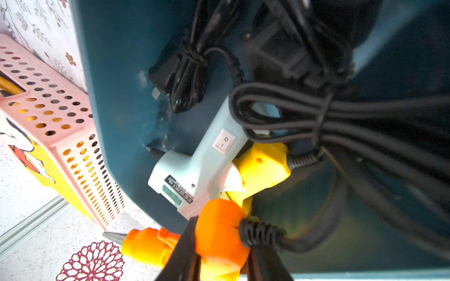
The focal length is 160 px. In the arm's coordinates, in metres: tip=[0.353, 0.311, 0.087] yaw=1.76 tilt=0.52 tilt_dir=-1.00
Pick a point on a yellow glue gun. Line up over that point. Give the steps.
Yellow glue gun: pixel (262, 168)
Spot straight below the gripper: (247, 179)
Gap right in the picture ≈ 0.009 m
Gap up in the picture ≈ 0.014 m
Picture right, in the arm's axes = (cos(yaw), sin(yaw)) = (cos(1.76), sin(1.76)) = (-0.188, 0.982)
Picture up, in the arm's axes = (-sin(yaw), cos(yaw)) = (-0.982, -0.188)
Move = gap right × picture right + gap up × picture up = 0.009 × (-0.188, 0.982) + 0.014 × (-0.982, -0.188) = (-0.015, 0.006) m
Target = tip + move = (0.353, 0.311) + (-0.015, 0.006) = (0.338, 0.317) m
Distance to move = √((-0.015)² + 0.006²) = 0.016 m
Lined up already (within 0.02 m)? 0.016 < 0.02, so yes
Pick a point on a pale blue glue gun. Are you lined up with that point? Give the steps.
Pale blue glue gun: pixel (194, 175)
Spot straight below the gripper: (247, 179)
Gap right in the picture ≈ -0.034 m
Gap up in the picture ≈ 0.007 m
Picture right, in the arm's axes = (cos(yaw), sin(yaw)) = (cos(1.76), sin(1.76)) = (-0.188, 0.982)
Picture up, in the arm's axes = (-sin(yaw), cos(yaw)) = (-0.982, -0.188)
Move = gap right × picture right + gap up × picture up = -0.034 × (-0.188, 0.982) + 0.007 × (-0.982, -0.188) = (0.000, -0.035) m
Target = tip + move = (0.353, 0.311) + (0.000, -0.035) = (0.353, 0.276) m
Distance to move = √(0.000² + (-0.035)²) = 0.035 m
Lined up (within 0.02 m)? 0.035 ≥ 0.02, so no
